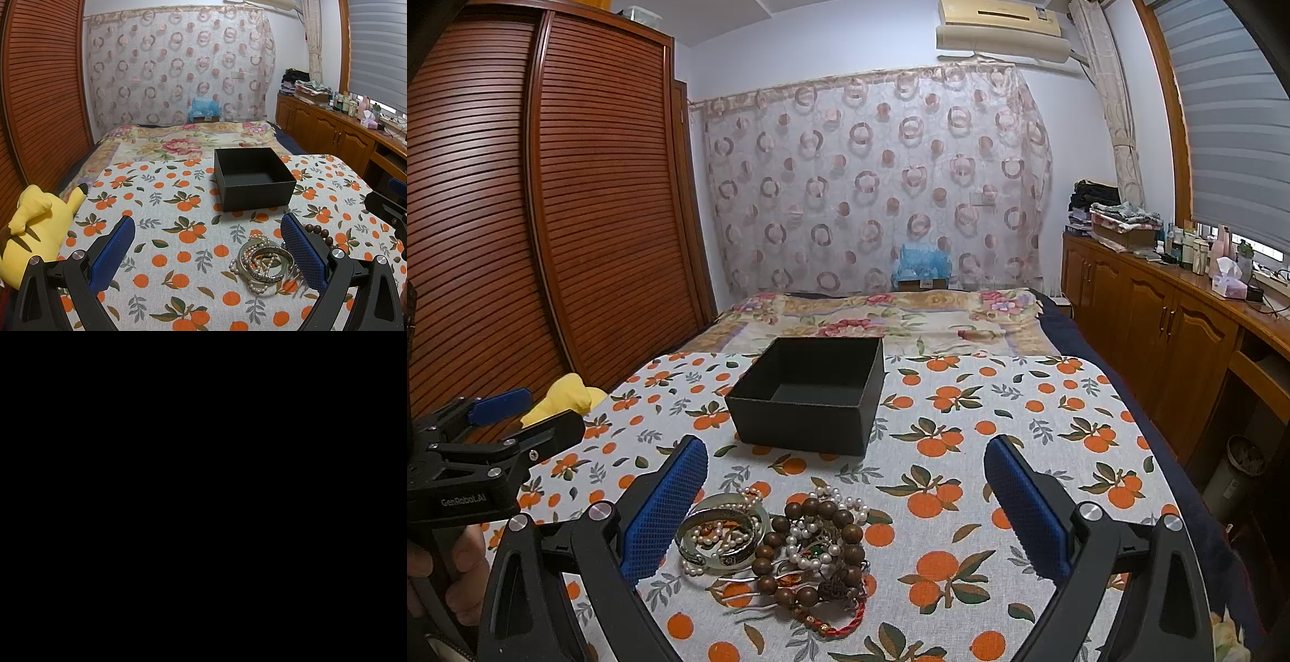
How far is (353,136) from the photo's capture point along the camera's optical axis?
1.068 metres

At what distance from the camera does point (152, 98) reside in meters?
1.981

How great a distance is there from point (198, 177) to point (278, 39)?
2335mm

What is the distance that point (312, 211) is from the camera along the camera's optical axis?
28.7cm

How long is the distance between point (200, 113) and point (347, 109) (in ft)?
5.397

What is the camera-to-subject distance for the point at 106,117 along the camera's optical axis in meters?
1.979

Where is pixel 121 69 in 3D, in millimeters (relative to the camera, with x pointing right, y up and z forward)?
(-958, 1106, 1736)

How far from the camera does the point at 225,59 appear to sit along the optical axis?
1.872 metres

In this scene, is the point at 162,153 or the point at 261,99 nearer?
the point at 162,153

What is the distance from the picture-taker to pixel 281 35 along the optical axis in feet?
5.657

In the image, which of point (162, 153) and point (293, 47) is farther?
point (293, 47)

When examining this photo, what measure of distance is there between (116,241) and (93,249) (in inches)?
0.61

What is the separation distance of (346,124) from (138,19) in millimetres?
2363

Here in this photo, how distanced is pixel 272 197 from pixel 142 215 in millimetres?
225

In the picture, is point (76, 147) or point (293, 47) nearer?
point (76, 147)

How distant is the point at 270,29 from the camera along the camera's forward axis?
66.44 inches

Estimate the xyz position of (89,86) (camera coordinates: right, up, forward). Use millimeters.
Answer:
(-1389, 955, 1748)

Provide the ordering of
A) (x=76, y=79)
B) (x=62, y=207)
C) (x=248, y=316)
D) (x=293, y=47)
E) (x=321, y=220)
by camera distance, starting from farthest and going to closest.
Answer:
1. (x=293, y=47)
2. (x=76, y=79)
3. (x=62, y=207)
4. (x=321, y=220)
5. (x=248, y=316)

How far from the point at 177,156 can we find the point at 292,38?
2196 mm

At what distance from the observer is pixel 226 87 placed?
2.046 m

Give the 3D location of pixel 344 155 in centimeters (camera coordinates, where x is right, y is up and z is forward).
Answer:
(117.9, 8.6, 118.6)

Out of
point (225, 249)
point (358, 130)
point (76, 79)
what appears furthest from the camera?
point (358, 130)

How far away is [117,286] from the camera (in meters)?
0.177
